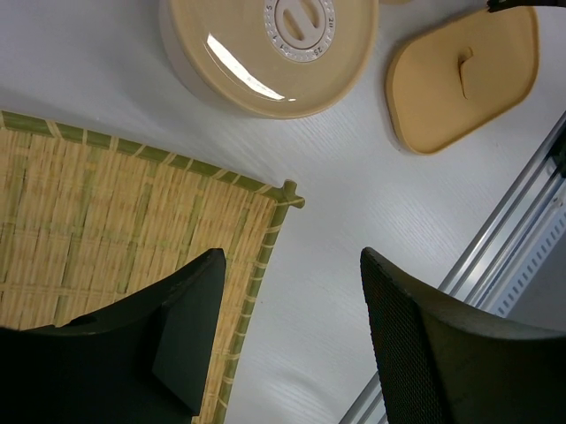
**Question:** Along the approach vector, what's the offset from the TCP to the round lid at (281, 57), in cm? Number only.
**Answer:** 9.8

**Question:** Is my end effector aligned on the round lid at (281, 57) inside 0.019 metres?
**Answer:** No

